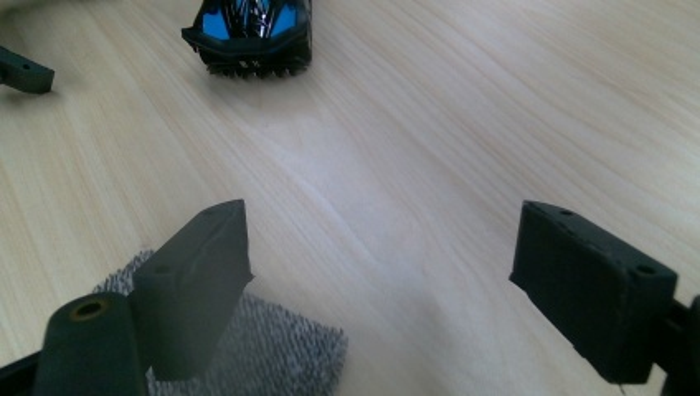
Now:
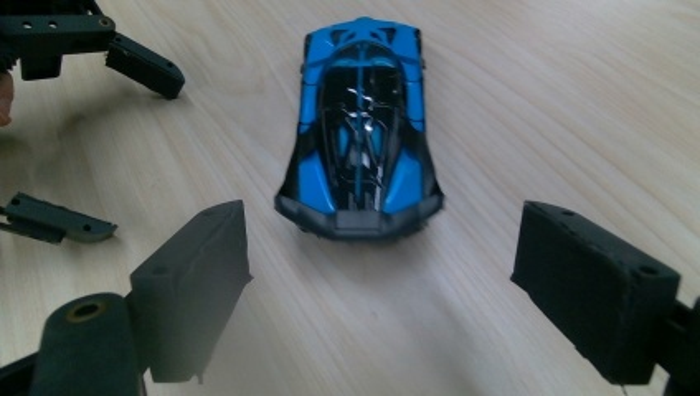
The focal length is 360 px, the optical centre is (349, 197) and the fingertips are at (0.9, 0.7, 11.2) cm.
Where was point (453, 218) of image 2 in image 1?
[329, 63]
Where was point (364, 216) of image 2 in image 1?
[249, 41]
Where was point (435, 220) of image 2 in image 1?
[317, 65]
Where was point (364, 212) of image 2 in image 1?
[250, 38]
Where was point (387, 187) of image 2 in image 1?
[269, 26]
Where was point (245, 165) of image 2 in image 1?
[167, 39]
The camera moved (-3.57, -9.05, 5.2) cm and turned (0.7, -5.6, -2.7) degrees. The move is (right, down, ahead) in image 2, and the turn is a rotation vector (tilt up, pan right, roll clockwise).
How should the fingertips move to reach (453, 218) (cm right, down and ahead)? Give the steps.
In image 1: (329, 63)
Lens distortion: small
Without the rotation = (329, 63) rotated by (-0.7, 5.6, 2.7) degrees = (370, 68)
Parallax in y = 68 - 218 = -150 px
Pixels from centre = 68 - 197 = -129 px
Depth = (focal length * move down - pixels from centre * move ahead) / parallax = (360 * (-9.05) - (-129) * 5.2) / (-150) = (-3258 - (-670.8)) / (-150) = -2587.2 / (-150) = 17.2 cm
Right of the camera = (x - centre x) * depth / focal length = (453 - 349) * 17.2 / 360 = 5.0 cm
Down from the camera = (y - centre y) * depth / focal length = (218 - 197) * 17.2 / 360 = 1.0 cm
From the fingertips = (right, down, depth) - fingertips = (5.0, 1.0, 17.2) - (0.9, 0.7, 11.2) = (4.1, 0.3, 6.0) cm
Is that point where the fingertips would close? no
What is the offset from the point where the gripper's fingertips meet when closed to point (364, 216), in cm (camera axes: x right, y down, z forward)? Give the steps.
In image 1: (249, 41)
Lens distortion: small
Without the rotation = (249, 41) rotated by (-0.7, 5.6, 2.7) degrees = (294, 46)
Parallax in y = 46 - 216 = -170 px
Pixels from centre = 46 - 197 = -151 px
Depth = (focal length * move down - pixels from centre * move ahead) / parallax = (360 * (-9.05) - (-151) * 5.2) / (-170) = (-3258 - (-785.2)) / (-170) = -2472.8 / (-170) = 14.5 cm
Right of the camera = (x - centre x) * depth / focal length = (364 - 349) * 14.5 / 360 = 0.6 cm
Down from the camera = (y - centre y) * depth / focal length = (216 - 197) * 14.5 / 360 = 0.8 cm
From the fingertips = (right, down, depth) - fingertips = (0.6, 0.8, 14.5) - (0.9, 0.7, 11.2) = (-0.3, 0.1, 3.3) cm
Is that point where the fingertips would close? no
